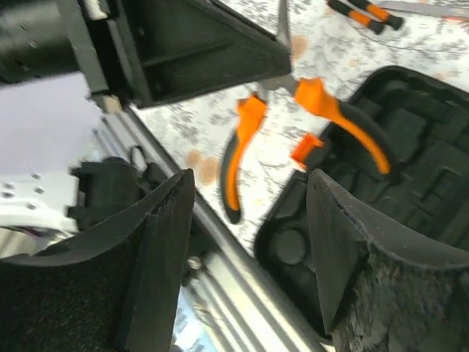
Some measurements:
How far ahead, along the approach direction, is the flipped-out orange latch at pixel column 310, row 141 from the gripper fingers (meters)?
0.195 meters ahead.

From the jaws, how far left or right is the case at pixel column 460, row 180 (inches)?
Around 6.9 inches to the right.

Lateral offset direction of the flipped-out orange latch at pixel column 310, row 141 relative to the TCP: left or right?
right

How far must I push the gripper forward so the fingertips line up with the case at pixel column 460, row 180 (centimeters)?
Looks like 9.5 centimeters.

